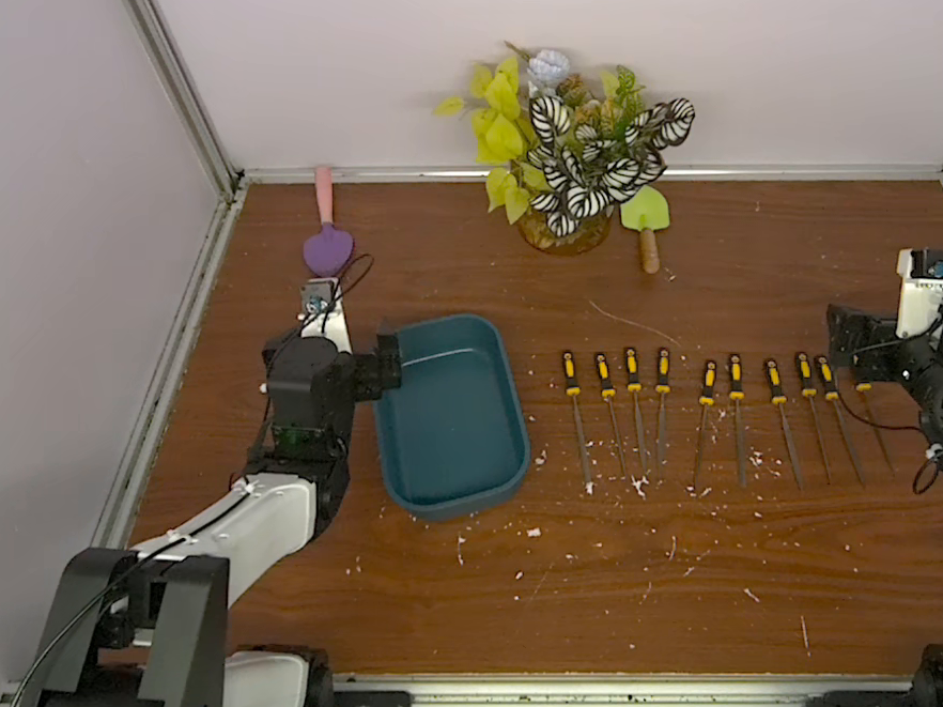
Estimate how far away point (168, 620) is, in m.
0.442
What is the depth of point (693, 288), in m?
1.114
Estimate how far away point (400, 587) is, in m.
0.845
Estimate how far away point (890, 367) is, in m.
0.794
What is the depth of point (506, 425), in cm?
95.2
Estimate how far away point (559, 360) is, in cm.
101.4
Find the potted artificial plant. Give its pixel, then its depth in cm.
(559, 151), 90.1 cm
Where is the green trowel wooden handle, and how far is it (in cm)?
(649, 213), 119.3 cm
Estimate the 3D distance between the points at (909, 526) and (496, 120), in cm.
68.4
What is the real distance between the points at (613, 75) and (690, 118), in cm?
12.2
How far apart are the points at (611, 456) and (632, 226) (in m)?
0.369
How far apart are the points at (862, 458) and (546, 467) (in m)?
0.380
